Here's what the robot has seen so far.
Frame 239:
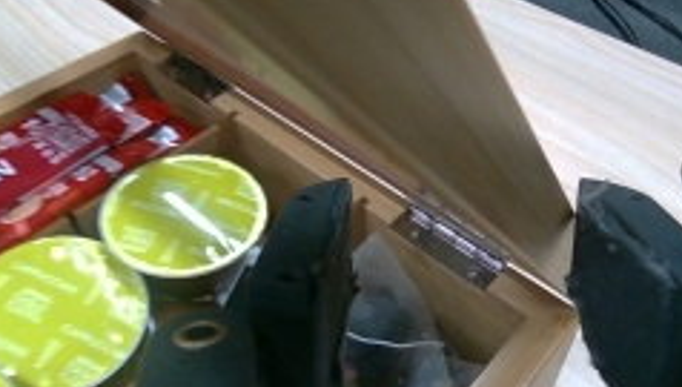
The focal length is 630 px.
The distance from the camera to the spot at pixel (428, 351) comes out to 186 millimeters.
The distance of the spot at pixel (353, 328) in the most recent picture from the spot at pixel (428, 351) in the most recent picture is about 24 millimeters.
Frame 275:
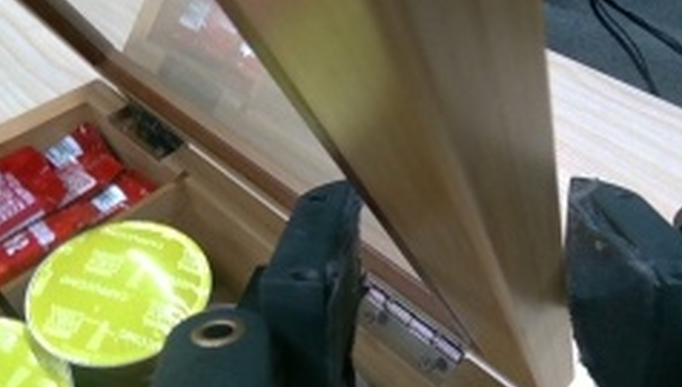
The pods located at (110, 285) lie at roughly 202 millimeters from the camera.
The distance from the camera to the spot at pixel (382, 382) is 197 millimeters.
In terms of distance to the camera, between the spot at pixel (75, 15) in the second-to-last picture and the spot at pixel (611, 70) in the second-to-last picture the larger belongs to the spot at pixel (75, 15) in the second-to-last picture.
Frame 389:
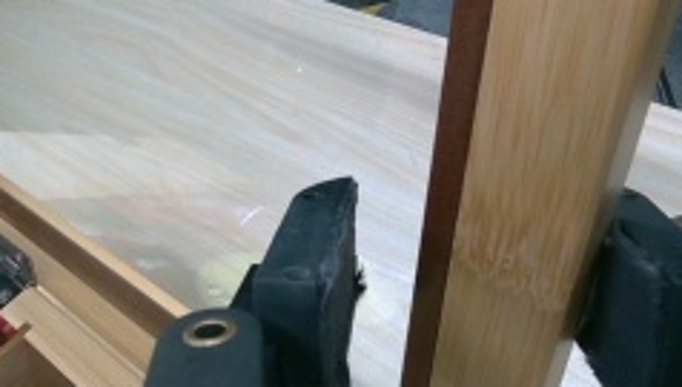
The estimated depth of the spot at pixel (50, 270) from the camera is 205 millimeters.
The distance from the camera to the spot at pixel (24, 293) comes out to 209 millimeters.
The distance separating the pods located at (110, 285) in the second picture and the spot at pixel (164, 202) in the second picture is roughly 39 millimeters.
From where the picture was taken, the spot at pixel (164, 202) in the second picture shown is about 231 millimeters away.
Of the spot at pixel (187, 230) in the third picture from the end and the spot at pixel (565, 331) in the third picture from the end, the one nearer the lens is the spot at pixel (565, 331) in the third picture from the end.
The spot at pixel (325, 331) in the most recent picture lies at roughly 72 millimeters from the camera.
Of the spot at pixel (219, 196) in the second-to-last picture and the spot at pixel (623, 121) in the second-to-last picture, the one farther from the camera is the spot at pixel (623, 121) in the second-to-last picture.
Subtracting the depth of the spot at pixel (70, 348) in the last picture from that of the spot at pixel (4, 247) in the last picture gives 31 millimeters.
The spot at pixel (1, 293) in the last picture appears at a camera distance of 215 millimeters.
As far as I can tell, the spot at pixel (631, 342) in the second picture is 72 millimeters from the camera.
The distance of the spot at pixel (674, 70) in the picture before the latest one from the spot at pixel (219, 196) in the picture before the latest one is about 1551 millimeters.
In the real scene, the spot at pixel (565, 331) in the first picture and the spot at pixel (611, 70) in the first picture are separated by 264 millimeters, point to point.
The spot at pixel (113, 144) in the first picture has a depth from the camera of 240 millimeters.
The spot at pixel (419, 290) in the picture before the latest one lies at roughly 184 millimeters from the camera.
